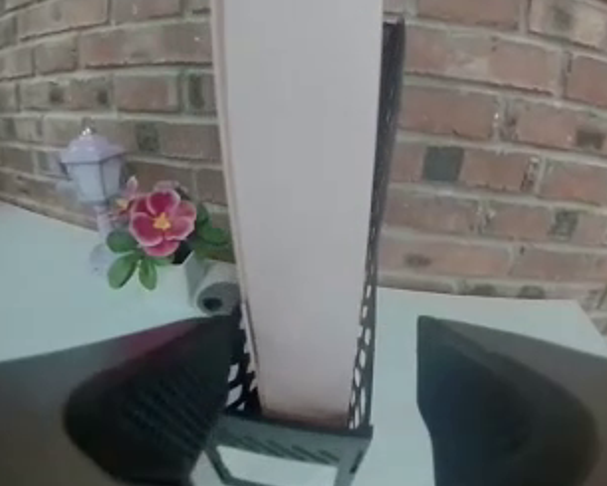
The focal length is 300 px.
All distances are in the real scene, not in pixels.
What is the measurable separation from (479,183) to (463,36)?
160 mm

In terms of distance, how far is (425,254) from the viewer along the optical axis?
35.7 centimetres

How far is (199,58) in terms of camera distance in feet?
0.943

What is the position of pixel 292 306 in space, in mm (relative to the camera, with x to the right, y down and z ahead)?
(-4, 21, 99)

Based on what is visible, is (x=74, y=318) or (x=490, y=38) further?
(x=74, y=318)

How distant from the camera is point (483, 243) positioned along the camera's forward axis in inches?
13.15

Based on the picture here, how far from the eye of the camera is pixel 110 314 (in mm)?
329

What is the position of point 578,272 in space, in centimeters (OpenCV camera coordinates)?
(37.4, 6.0, 32.7)

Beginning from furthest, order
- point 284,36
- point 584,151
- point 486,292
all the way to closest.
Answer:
point 486,292 → point 584,151 → point 284,36

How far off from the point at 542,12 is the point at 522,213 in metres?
0.225

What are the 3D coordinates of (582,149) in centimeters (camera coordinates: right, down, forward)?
(31.6, -9.0, 24.8)

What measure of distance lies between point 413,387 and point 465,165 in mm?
233

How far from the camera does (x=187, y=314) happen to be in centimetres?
34.1

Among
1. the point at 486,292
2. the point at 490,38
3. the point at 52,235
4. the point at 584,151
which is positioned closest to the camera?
the point at 490,38

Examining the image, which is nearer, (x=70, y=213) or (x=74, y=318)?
(x=74, y=318)

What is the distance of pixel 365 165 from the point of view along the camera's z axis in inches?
2.80

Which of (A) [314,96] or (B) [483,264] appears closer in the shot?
(A) [314,96]

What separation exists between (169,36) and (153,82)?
0.061m

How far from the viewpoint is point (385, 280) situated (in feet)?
1.265

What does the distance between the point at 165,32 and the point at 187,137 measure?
5.13 inches

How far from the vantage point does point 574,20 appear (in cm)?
18.0

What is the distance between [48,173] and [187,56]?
1.207 feet

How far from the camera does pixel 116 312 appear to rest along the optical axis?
332 mm
